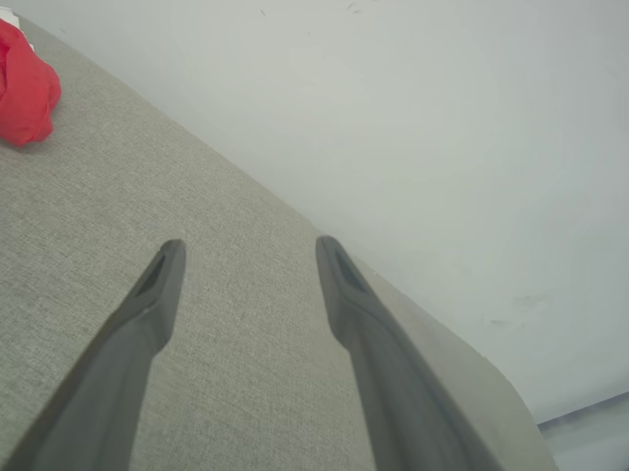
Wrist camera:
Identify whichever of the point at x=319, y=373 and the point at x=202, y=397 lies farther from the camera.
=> the point at x=319, y=373
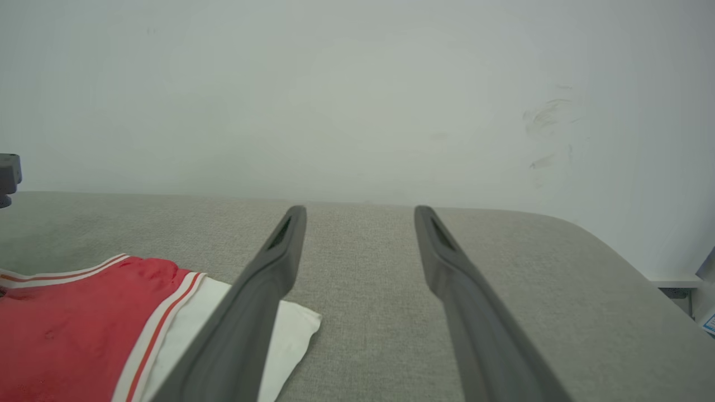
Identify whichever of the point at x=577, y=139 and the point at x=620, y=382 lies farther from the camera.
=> the point at x=577, y=139
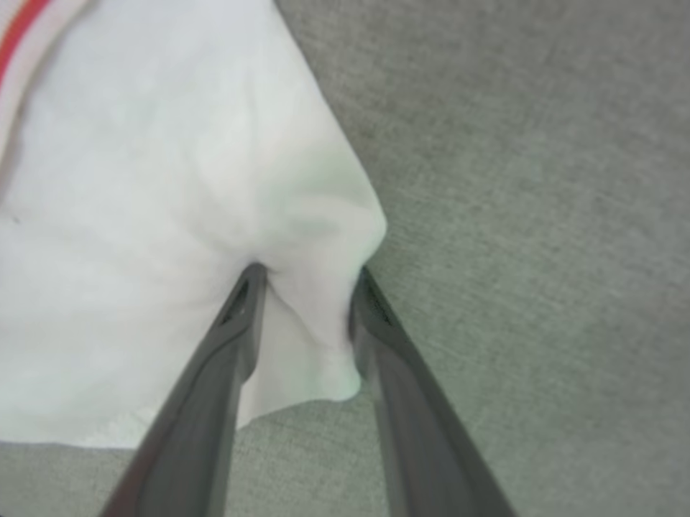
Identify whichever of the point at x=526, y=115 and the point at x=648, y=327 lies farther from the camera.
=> the point at x=648, y=327
